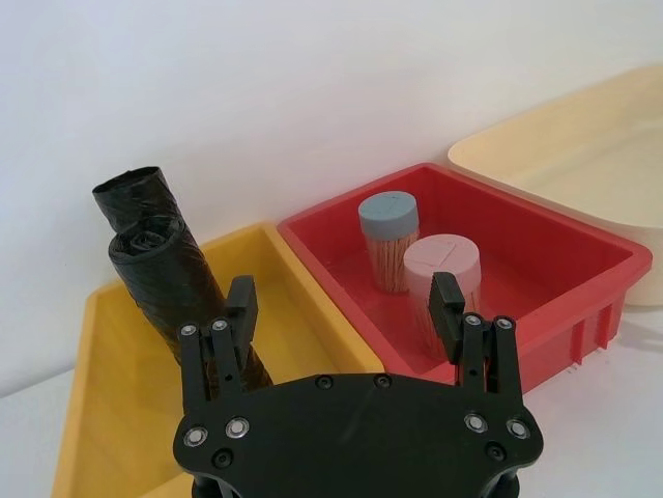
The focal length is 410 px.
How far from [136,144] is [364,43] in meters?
0.227

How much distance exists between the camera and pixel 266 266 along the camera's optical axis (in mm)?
434

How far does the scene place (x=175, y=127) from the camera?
344mm

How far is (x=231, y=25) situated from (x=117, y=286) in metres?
0.258

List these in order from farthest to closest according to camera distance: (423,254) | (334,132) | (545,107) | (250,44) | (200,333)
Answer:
(545,107) > (334,132) > (250,44) > (423,254) > (200,333)

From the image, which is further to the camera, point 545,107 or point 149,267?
point 545,107

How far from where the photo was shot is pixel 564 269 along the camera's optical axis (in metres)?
0.319

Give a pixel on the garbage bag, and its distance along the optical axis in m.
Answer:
(166,280), 0.207 m

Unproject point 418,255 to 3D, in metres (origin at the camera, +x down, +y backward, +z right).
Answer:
(0.004, -0.291, 0.062)

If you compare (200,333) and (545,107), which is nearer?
(200,333)

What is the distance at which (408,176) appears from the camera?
44.8 cm

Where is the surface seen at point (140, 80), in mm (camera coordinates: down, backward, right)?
(-133, -319, -150)

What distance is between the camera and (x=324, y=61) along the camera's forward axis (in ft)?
1.235

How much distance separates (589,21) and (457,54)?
186mm

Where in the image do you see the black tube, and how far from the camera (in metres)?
(130, 197), 0.280 metres

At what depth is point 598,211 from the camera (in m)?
0.455

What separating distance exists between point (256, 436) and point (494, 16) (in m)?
0.478

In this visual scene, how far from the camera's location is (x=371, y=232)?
357 millimetres

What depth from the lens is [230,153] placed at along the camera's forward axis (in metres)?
0.371
